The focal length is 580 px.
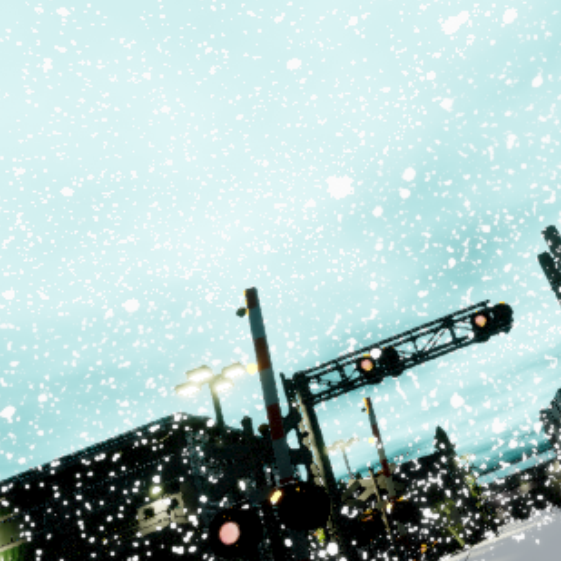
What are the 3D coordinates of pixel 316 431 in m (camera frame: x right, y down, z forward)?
(1.41, 5.16, 19.76)

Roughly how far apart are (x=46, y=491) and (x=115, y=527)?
5.70 m

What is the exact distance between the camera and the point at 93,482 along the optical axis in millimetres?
40500

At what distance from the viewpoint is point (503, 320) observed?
18.3 meters

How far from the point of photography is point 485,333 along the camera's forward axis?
1995cm

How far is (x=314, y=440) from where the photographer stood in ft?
64.4

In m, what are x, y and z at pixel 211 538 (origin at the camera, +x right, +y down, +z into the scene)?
(-0.98, 4.15, 9.63)

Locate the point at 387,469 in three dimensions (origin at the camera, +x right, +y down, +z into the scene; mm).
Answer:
(3895, 6674, 19933)

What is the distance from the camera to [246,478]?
4717cm

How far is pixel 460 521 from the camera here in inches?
2659

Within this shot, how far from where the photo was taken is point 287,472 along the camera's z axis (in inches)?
387

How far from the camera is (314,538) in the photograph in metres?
56.9

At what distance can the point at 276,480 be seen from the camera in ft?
173
